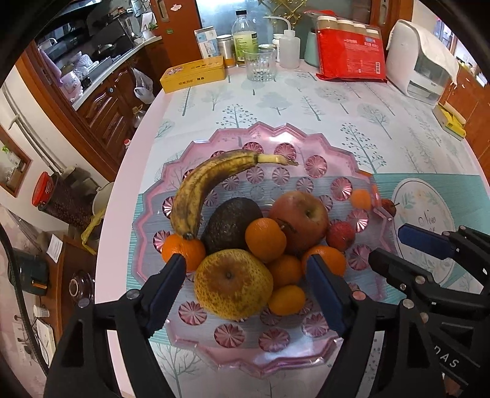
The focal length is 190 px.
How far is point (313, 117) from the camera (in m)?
0.33
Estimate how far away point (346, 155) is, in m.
0.19
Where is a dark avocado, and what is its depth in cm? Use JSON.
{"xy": [229, 223], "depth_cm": 19.0}
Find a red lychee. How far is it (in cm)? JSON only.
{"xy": [340, 235], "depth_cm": 16.9}
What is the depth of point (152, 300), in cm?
6.9
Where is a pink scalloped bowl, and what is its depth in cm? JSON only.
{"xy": [214, 144], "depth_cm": 23.3}
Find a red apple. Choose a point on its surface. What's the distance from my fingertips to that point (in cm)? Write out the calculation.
Where the fingertips would meet: pixel (243, 256), depth ≈ 13.1 cm
Red apple: pixel (301, 218), depth ≈ 17.6 cm
Forward = object depth − fingertip depth = 17.6 − 13.1 = 4.5 cm
Right of the fingertips ≈ 5.6 cm
Down from the fingertips ≈ -2.4 cm
Straight-line distance = √(forward² + right² + down²) = √(4.5² + 5.6² + (-2.4)²) = 7.6 cm
